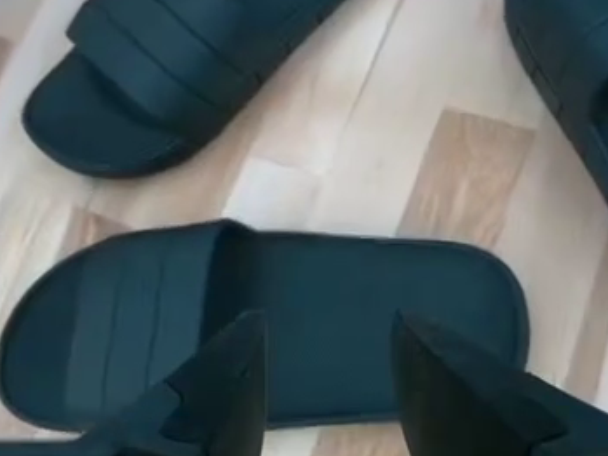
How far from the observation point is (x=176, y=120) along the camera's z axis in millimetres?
280

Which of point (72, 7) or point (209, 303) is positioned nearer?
point (209, 303)

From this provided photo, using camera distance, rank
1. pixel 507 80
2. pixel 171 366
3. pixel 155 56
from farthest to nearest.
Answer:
pixel 507 80 → pixel 155 56 → pixel 171 366

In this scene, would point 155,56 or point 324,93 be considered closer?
point 155,56

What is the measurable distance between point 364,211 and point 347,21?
0.371ft

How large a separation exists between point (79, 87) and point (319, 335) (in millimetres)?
188

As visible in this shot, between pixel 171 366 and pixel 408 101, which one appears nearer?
pixel 171 366

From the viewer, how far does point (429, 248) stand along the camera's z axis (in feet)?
0.818

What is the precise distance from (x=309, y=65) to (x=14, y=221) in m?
0.189

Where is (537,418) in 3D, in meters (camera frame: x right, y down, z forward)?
(0.027, 0.022, 0.065)

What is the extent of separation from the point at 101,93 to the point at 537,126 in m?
0.226

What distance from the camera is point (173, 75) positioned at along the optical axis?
0.270 meters

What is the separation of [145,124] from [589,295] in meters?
0.230

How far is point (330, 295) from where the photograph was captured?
0.247 meters

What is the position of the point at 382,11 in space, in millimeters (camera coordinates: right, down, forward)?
(43, -121, 318)

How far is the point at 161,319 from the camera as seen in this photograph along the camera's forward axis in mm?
223

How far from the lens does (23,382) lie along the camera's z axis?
0.838 feet

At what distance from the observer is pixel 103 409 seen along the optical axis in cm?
22.3

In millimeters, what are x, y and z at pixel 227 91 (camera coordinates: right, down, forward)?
(-39, -70, 287)

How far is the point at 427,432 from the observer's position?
0.284 ft

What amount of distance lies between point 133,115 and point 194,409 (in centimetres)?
25.4

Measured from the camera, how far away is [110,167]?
0.955 ft

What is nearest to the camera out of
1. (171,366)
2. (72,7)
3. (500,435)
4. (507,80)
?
(500,435)
